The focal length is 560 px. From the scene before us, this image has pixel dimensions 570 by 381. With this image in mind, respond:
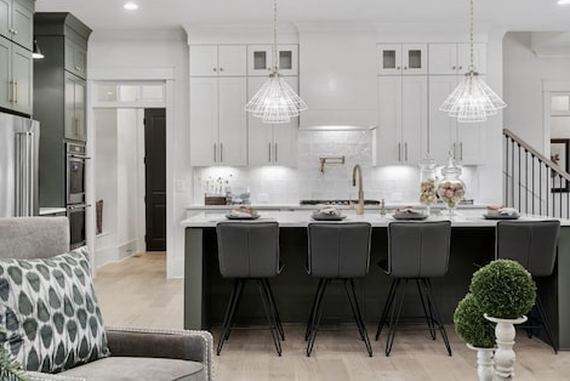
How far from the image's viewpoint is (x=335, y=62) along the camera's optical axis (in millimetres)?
6498

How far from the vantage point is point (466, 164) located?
6694 mm

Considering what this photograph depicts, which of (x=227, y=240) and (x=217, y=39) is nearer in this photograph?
(x=227, y=240)

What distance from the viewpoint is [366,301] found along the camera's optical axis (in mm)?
4348

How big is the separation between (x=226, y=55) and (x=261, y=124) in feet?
2.98

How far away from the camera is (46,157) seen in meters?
6.21

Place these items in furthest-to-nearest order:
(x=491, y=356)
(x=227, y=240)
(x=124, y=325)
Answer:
(x=124, y=325), (x=227, y=240), (x=491, y=356)

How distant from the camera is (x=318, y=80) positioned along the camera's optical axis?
21.3ft

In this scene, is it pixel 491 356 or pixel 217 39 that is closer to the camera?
pixel 491 356

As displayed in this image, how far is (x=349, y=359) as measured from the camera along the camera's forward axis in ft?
12.2

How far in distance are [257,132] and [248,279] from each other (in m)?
2.78

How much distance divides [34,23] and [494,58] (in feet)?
17.4

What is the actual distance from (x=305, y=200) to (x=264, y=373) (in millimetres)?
3447

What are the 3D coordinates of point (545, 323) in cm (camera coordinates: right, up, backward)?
(185, -94, -401)

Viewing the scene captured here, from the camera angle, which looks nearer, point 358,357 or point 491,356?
point 491,356

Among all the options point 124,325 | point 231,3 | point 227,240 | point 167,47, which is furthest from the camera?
point 167,47

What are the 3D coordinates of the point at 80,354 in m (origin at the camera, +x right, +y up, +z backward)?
(-0.75, -0.60, -2.08)

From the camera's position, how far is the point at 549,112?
7670mm

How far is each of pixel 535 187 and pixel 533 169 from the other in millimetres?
428

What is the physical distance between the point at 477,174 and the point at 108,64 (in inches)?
185

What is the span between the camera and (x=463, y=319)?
1.48m

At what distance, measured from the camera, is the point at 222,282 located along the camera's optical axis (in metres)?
4.30

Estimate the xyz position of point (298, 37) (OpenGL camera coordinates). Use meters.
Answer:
(0.16, 1.79, -6.56)
